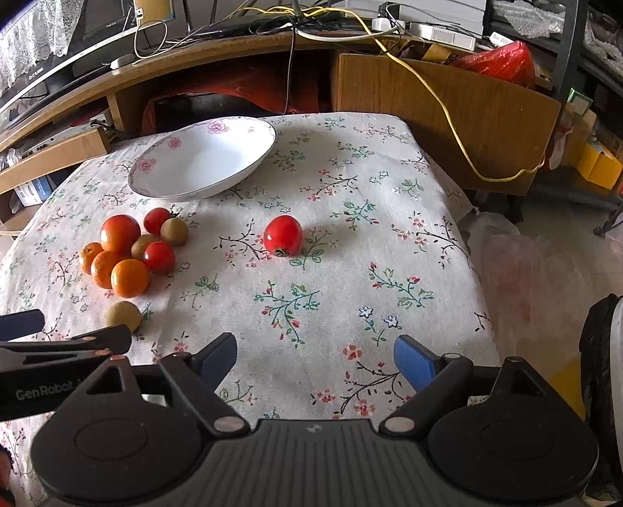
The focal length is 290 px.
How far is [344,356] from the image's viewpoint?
176 millimetres

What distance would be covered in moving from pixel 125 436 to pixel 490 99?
1.824ft

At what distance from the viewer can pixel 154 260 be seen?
0.702 feet

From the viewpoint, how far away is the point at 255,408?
0.16 meters

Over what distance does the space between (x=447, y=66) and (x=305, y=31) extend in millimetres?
223

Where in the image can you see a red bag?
[498, 62]

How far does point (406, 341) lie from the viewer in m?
0.12

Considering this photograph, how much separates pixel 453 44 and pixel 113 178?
25.89 inches

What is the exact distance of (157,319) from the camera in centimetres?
20.0

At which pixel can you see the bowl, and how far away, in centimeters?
(203, 158), 33.2 centimeters

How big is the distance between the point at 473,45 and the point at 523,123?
20.2 cm

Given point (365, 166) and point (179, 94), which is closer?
point (365, 166)

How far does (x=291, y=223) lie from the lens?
0.725ft

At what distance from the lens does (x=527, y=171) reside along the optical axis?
410 millimetres

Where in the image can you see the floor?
(578, 224)

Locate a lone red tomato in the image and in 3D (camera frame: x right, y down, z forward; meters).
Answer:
(283, 235), at (-0.023, -0.027, 0.216)

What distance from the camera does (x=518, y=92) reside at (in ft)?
1.09

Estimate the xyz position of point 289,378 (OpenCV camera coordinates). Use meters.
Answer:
(-0.015, 0.066, 0.170)

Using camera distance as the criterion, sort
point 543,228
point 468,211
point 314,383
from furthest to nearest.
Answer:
point 543,228 > point 468,211 > point 314,383

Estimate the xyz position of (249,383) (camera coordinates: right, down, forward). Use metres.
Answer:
(-0.040, 0.070, 0.169)

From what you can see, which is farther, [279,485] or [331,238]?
[331,238]

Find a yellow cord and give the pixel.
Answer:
[446, 110]
